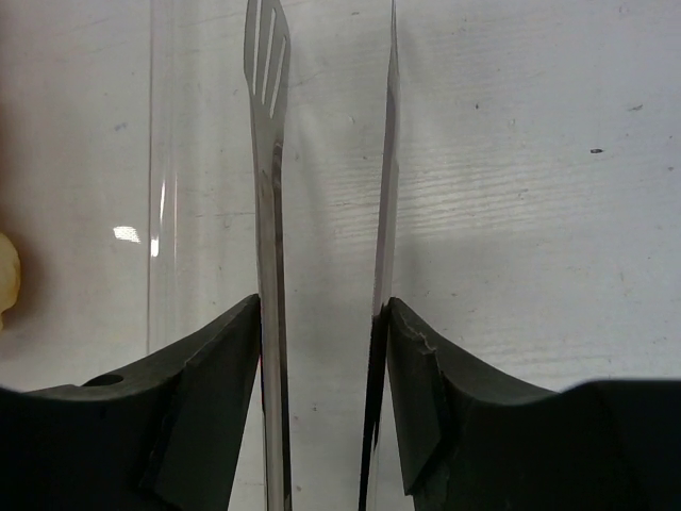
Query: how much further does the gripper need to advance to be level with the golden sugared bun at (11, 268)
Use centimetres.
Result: ~4.8 cm.
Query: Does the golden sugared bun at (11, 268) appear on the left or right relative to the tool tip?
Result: Left.
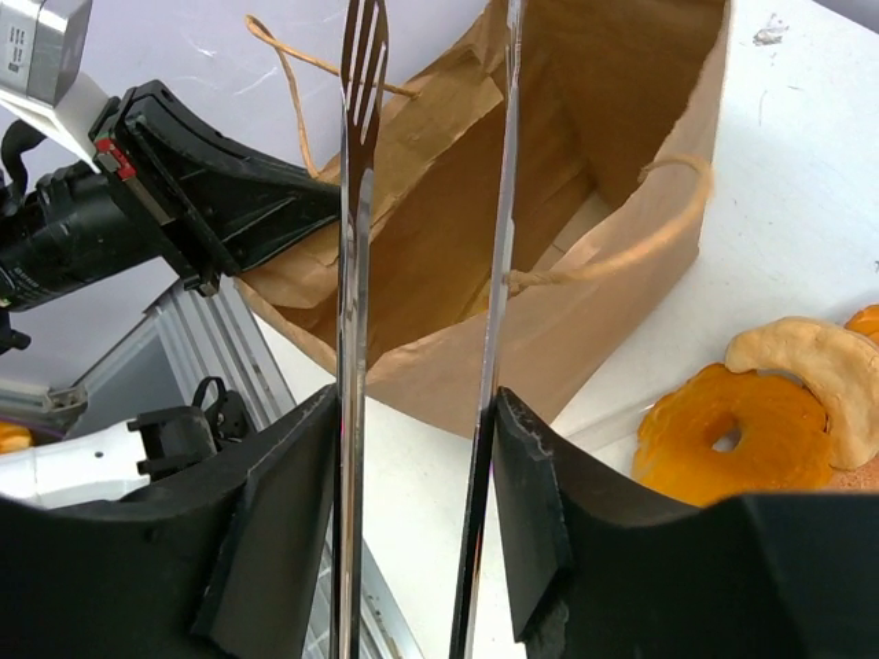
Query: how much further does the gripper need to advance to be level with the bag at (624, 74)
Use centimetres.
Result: ~27.1 cm.
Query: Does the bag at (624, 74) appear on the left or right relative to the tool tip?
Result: Right.
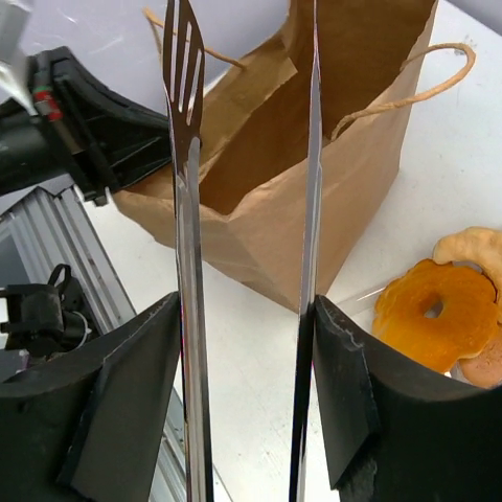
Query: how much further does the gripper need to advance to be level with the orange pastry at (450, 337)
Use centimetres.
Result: ~11.5 cm.
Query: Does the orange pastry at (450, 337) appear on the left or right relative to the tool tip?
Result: Right.
